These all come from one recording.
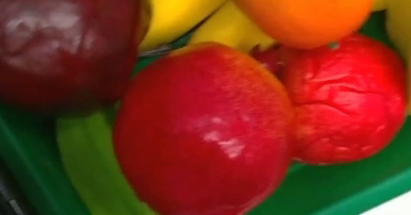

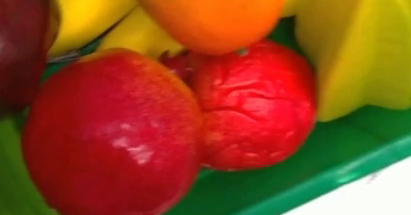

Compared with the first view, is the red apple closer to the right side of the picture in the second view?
no
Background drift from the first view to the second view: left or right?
left
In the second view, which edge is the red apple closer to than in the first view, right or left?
left
